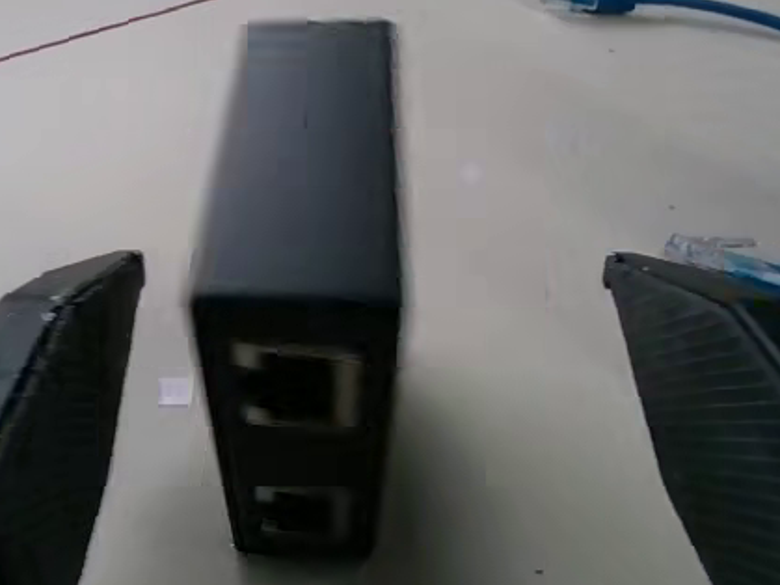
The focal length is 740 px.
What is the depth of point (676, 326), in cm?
8.3
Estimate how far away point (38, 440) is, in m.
0.066
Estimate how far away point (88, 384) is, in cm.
8.0
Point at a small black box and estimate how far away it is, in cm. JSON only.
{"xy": [304, 183], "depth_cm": 8.5}
